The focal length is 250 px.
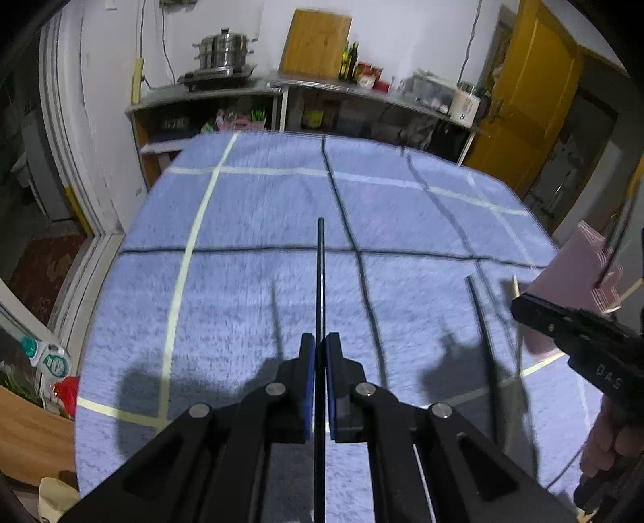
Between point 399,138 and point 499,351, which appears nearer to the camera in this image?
point 499,351

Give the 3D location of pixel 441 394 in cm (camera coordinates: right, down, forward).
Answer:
(10.1, 9.7, 16.9)

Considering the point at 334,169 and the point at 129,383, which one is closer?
the point at 129,383

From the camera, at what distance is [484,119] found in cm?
97.6

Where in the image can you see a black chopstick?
(320, 272)

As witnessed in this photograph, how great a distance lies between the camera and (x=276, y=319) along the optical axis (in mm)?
189

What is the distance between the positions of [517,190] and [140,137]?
2526 millimetres

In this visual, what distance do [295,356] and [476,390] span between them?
0.165 meters

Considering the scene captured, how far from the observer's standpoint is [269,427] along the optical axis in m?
0.066

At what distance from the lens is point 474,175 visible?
0.463 metres

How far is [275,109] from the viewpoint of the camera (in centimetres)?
88.6

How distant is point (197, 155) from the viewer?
1.071 ft

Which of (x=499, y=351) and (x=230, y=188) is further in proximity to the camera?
(x=230, y=188)

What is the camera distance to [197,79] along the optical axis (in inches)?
27.50

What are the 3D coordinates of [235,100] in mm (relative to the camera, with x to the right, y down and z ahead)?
(-375, -795, 868)

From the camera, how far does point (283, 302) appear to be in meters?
0.199

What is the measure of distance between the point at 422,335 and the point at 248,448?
18.6cm

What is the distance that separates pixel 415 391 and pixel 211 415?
0.160m
